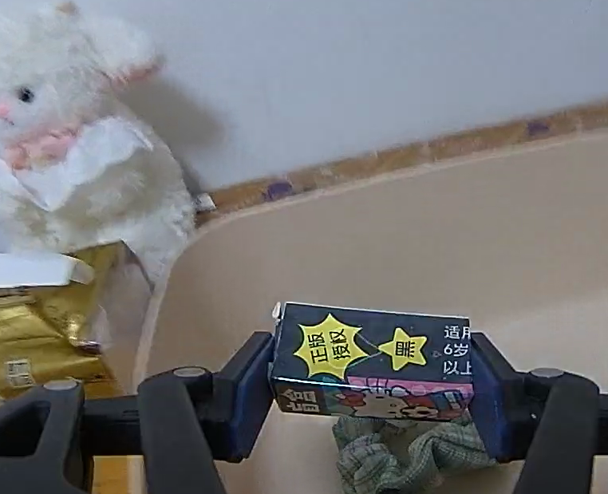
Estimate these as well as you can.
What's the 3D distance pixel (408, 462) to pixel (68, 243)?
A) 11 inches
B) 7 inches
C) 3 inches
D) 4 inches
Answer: A
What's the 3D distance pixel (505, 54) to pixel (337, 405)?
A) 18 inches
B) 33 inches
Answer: A
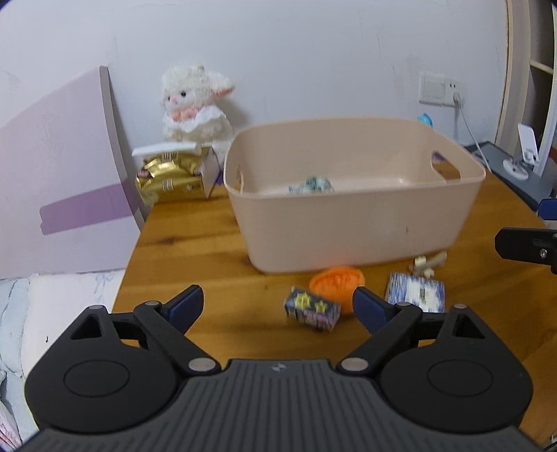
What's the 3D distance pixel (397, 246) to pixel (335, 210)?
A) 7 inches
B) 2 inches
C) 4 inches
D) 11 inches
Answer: C
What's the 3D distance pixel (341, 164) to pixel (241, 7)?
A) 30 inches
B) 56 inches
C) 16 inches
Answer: C
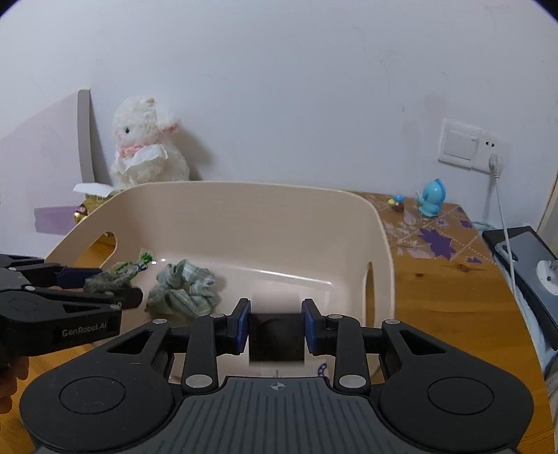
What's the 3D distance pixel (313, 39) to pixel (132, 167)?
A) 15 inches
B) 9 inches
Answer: A
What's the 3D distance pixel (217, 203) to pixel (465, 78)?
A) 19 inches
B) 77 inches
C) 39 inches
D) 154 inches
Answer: A
